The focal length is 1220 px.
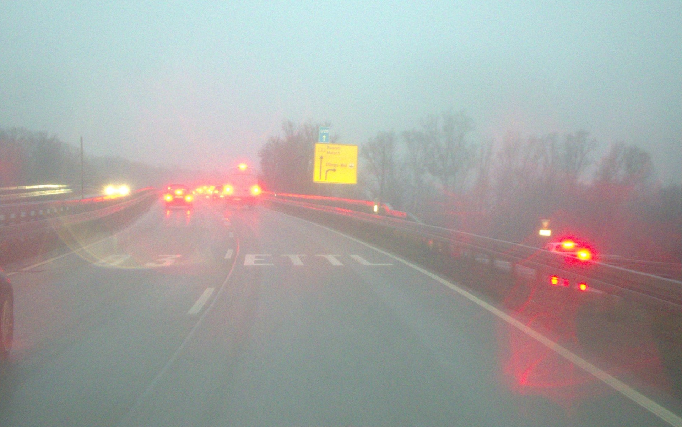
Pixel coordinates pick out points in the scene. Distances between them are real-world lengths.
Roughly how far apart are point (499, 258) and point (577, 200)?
19.5 feet

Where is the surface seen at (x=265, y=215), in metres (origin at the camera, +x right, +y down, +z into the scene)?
(-4.19, 0.37, 69.30)

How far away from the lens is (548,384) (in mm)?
9837

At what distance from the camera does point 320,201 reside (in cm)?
6947

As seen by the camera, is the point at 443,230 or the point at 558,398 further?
the point at 443,230

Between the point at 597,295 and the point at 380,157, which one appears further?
the point at 380,157

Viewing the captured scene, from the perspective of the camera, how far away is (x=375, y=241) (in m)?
69.5

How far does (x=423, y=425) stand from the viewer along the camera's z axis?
785 cm

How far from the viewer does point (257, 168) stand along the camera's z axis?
69.2 metres

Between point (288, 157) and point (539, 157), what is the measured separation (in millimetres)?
16345

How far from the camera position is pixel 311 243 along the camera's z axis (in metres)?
69.4

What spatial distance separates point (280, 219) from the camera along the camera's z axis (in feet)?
228

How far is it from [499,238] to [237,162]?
17602mm

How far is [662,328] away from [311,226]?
56.2 m

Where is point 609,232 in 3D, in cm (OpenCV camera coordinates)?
(1654, 139, 7435)

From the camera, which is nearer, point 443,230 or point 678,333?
point 678,333

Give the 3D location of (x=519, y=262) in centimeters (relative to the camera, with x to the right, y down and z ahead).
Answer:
(1120, 326, 7527)

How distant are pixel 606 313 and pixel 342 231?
5433 centimetres

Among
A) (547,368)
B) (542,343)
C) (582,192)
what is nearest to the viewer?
(547,368)

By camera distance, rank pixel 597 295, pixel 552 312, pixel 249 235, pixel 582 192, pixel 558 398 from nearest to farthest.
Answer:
pixel 558 398 < pixel 552 312 < pixel 597 295 < pixel 249 235 < pixel 582 192

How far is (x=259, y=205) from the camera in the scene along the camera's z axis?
69352mm

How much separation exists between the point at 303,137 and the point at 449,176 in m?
8.62

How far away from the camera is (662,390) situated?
29.8 ft
